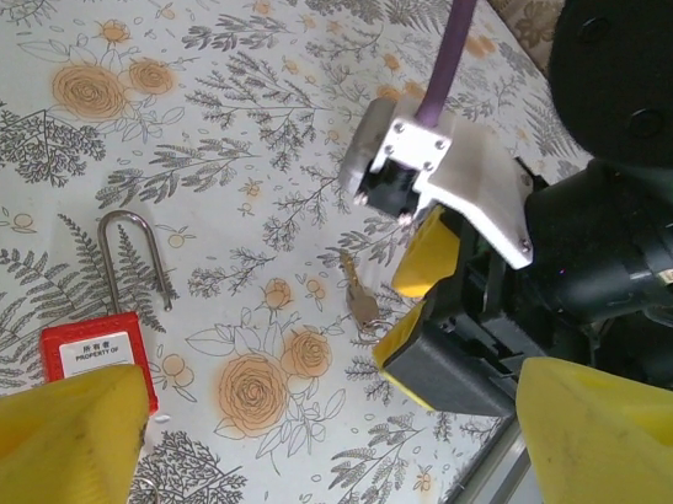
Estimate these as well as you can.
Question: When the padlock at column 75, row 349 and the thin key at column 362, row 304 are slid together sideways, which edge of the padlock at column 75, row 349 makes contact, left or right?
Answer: right

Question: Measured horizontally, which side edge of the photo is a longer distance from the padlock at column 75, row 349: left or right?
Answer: right

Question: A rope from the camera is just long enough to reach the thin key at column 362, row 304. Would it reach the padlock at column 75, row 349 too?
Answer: yes

